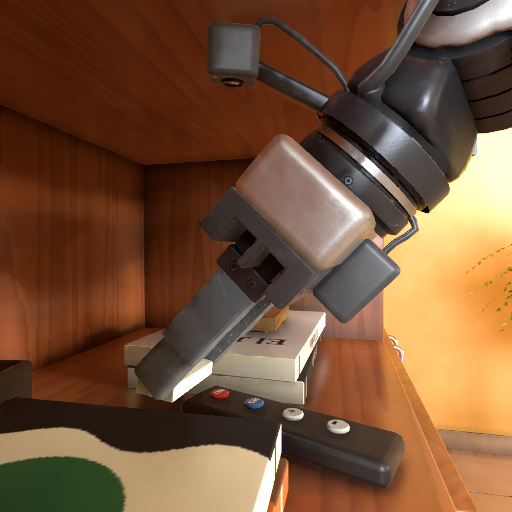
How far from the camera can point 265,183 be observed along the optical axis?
0.13m

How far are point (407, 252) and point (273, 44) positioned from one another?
1.33 meters

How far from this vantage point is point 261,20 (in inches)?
6.67

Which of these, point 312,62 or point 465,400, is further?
point 465,400

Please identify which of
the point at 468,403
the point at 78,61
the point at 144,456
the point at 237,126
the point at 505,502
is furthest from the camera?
the point at 468,403

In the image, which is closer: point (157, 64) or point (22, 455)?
point (22, 455)

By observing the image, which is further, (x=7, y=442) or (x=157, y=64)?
(x=157, y=64)

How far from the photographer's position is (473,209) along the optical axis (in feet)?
4.61

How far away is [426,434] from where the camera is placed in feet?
1.04

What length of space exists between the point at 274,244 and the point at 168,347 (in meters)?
0.08

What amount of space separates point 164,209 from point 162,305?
0.17 metres

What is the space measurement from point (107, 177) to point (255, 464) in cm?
50.5

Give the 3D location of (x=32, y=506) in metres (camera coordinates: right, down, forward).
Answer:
(-0.090, 0.100, 0.147)

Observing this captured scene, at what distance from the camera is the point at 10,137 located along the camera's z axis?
40.2 centimetres

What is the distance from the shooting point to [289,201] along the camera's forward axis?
0.426 feet

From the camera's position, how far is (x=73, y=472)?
16.9 cm

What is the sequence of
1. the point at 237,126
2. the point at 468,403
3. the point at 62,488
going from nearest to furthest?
the point at 62,488
the point at 237,126
the point at 468,403

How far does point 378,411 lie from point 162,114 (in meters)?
0.38

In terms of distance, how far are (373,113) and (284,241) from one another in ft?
0.20

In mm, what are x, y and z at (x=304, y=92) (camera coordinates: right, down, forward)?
(22, -75, 168)

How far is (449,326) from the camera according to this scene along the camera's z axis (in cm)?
143.1

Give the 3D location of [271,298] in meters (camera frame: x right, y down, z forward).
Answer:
(0.006, 0.015, 0.133)

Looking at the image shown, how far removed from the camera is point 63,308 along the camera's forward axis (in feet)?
1.57
